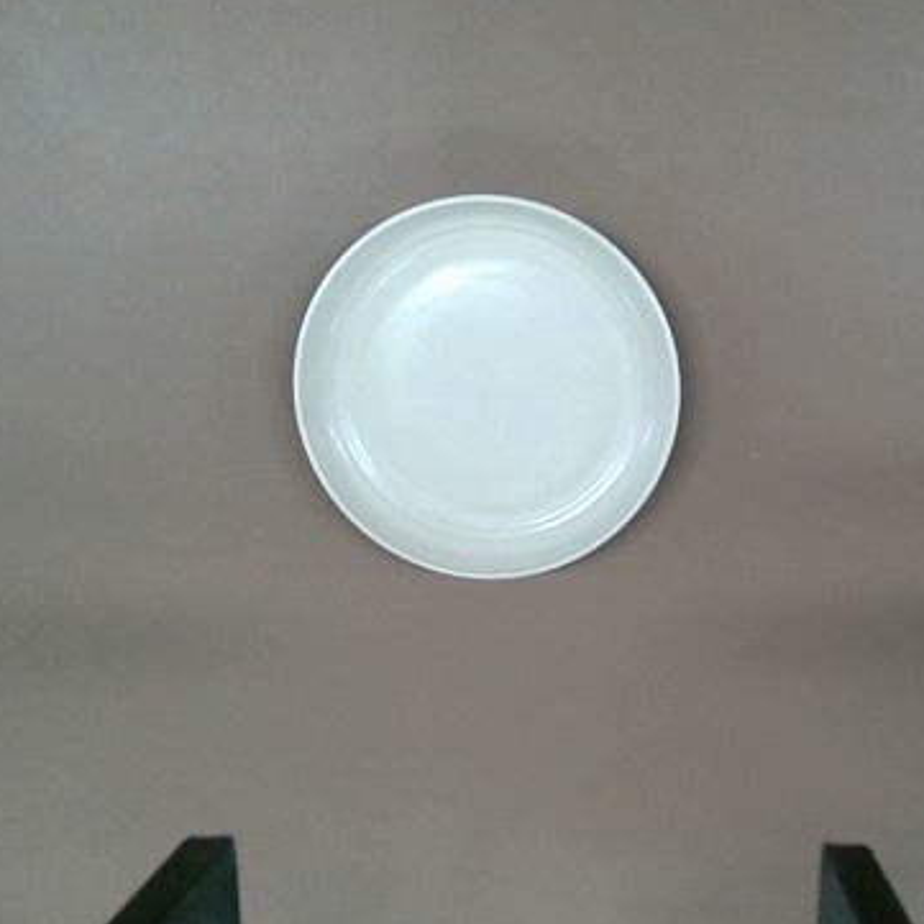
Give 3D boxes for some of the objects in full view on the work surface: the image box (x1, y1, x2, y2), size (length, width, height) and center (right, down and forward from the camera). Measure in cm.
1. white plate: [294, 197, 681, 578], [19.5, 19.5, 2.1], [1.5, -3.6, 53.1] cm

